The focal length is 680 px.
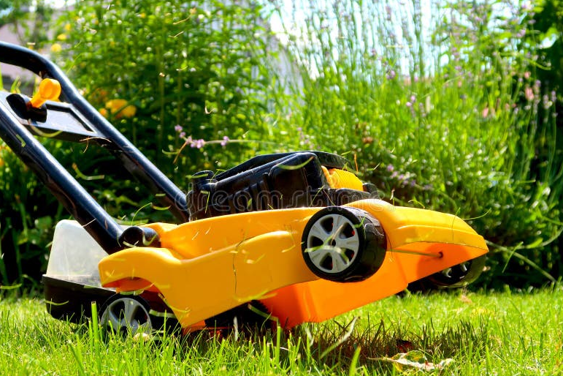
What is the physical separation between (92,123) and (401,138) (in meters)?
1.33

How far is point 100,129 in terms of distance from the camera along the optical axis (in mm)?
2201

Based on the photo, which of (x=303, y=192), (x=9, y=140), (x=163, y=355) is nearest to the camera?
(x=163, y=355)

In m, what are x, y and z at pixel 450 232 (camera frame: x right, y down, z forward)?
(0.39, 0.10, 1.55)

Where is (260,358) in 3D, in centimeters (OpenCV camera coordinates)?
(-4, 35, 139)

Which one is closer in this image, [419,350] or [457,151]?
[419,350]

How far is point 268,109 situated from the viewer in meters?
3.39

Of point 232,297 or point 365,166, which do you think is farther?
point 365,166

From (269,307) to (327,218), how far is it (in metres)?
0.47

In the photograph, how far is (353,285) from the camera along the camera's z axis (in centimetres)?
171

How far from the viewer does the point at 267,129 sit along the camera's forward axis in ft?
10.6

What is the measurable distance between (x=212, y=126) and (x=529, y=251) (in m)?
1.61

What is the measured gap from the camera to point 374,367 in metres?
1.48

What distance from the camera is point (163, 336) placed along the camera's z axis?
5.01ft

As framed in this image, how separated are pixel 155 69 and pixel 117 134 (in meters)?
1.15

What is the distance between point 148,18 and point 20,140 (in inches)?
60.0

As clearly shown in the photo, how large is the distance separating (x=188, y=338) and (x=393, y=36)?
178 centimetres

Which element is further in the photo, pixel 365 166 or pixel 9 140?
pixel 365 166

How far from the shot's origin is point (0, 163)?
3339mm

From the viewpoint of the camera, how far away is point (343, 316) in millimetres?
2339

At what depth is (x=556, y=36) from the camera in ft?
12.1

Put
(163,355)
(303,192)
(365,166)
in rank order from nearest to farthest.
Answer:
(163,355)
(303,192)
(365,166)

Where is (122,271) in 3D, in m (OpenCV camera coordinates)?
(-0.39, 0.20, 1.67)
